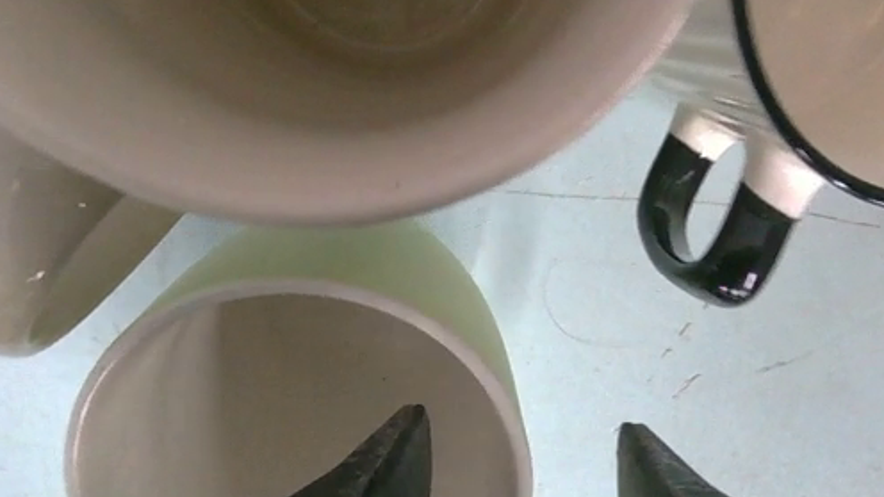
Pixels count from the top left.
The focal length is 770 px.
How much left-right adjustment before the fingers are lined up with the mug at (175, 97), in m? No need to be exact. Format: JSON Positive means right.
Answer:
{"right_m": -0.04}
